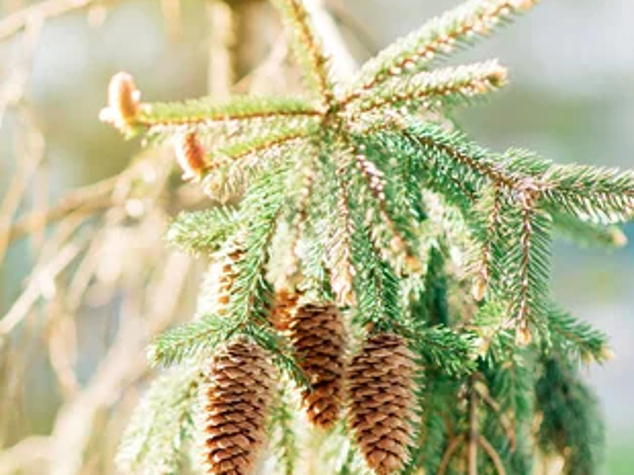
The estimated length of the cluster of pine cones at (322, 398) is 12cm.
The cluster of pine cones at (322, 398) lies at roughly 103cm from the camera.
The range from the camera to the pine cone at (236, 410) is 100cm.
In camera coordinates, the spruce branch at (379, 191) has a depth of 100cm.
